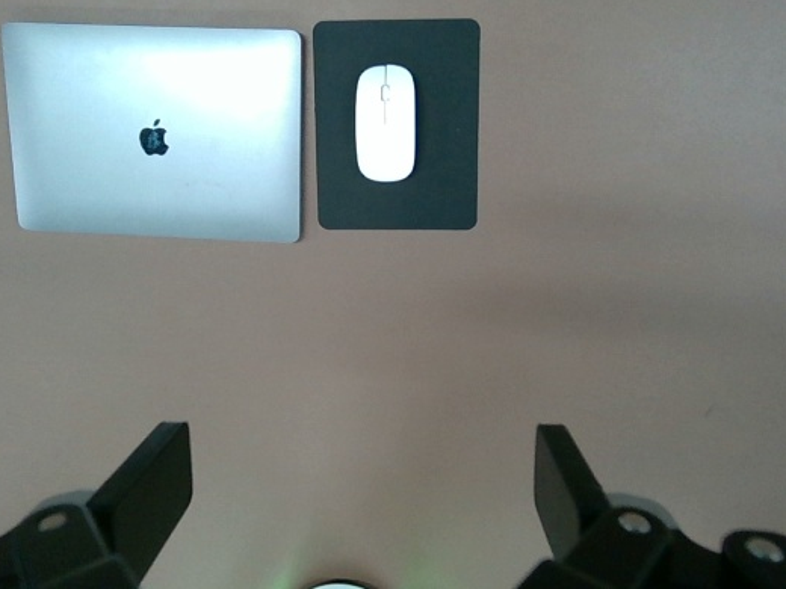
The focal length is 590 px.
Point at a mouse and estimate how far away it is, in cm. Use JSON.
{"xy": [386, 136], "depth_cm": 58.3}
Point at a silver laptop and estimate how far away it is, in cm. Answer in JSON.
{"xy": [154, 132], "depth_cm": 59.4}
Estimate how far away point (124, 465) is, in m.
0.126
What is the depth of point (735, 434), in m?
0.637
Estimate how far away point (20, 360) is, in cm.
65.6
